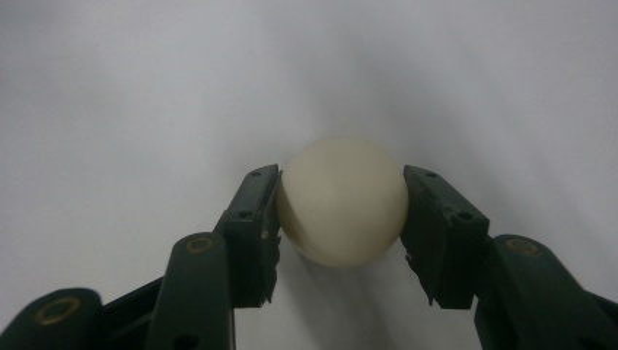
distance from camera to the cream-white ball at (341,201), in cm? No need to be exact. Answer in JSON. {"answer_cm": 7}
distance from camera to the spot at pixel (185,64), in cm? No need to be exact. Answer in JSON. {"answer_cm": 13}
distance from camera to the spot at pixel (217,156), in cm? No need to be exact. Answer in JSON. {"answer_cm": 13}
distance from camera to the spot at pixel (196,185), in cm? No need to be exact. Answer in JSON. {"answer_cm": 13}
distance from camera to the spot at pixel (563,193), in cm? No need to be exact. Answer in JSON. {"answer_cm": 13}
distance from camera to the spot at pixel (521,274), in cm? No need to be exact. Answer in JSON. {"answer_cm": 6}
